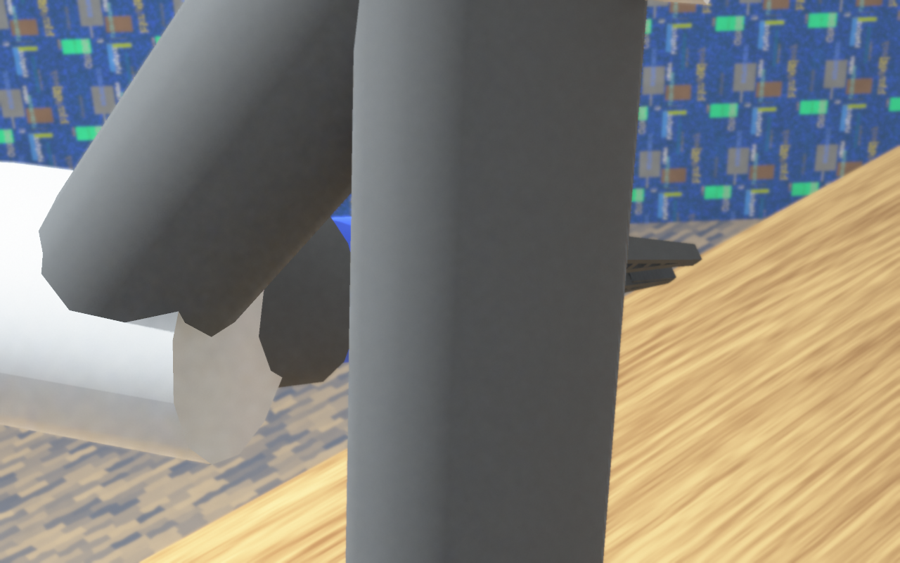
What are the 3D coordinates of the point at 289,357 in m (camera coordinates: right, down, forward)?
(-0.049, 0.023, 0.438)

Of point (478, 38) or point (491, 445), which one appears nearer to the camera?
point (478, 38)

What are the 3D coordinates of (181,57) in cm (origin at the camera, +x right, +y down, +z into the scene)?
(-6.1, -5.1, 32.7)

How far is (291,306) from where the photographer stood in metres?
0.43

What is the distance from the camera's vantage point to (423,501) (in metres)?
0.30

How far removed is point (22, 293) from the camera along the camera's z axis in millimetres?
388

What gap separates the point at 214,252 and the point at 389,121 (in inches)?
3.44

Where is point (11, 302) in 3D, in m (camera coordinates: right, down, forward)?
(-0.119, 0.006, 0.388)

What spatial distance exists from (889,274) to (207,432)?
85.3 cm

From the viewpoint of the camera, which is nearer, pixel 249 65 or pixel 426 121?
pixel 426 121

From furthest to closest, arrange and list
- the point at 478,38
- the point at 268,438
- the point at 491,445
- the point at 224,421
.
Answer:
the point at 268,438 > the point at 224,421 > the point at 491,445 > the point at 478,38

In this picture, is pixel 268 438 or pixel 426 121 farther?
pixel 268 438

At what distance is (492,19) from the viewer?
26.8cm

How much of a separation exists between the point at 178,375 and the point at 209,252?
0.139ft

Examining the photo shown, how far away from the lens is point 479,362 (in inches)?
11.39

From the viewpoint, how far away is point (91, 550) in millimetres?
2240

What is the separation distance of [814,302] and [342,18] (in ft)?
2.85

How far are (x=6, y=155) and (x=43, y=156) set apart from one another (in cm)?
7.7

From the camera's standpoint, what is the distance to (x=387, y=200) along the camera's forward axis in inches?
11.36

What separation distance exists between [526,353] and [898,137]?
298.6cm

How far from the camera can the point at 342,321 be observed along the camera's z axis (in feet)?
1.46

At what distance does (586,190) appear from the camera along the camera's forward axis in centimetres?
28.4

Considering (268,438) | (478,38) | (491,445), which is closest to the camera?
(478,38)
